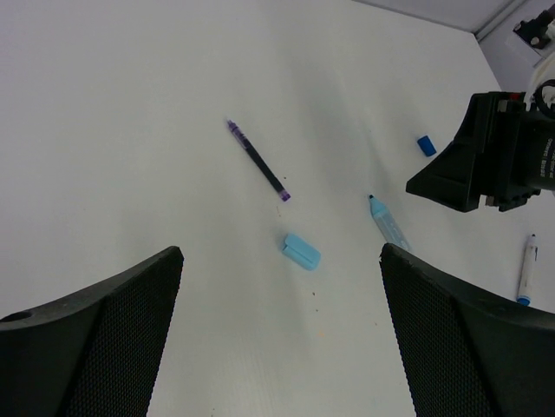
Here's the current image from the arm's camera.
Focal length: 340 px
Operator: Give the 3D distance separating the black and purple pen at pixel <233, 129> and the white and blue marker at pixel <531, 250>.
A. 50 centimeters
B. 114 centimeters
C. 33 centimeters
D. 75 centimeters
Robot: A
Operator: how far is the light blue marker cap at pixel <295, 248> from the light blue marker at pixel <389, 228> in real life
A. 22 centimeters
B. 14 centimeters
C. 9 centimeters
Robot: B
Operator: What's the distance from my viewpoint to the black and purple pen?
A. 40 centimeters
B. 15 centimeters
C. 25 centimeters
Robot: A
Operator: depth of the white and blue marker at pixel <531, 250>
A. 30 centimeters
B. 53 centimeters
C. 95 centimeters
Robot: B
